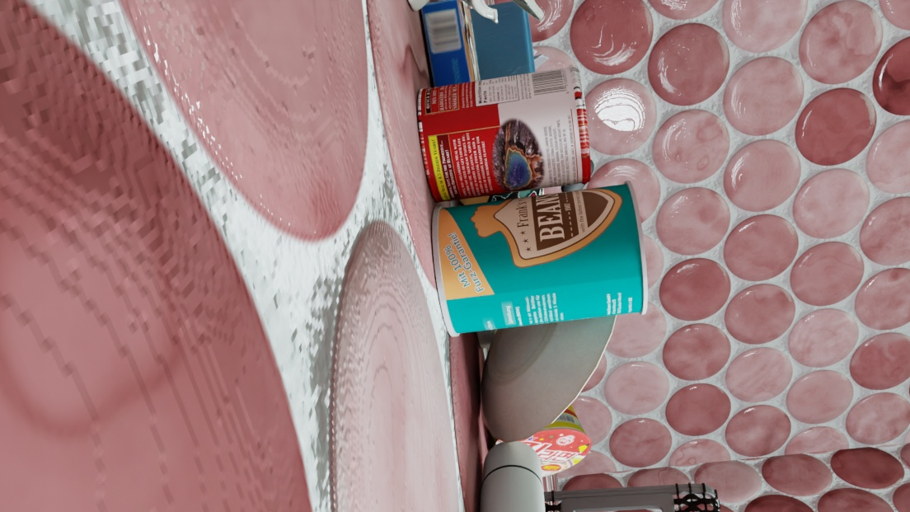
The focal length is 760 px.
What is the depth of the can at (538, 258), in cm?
56.6
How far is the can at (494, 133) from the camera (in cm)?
56.5
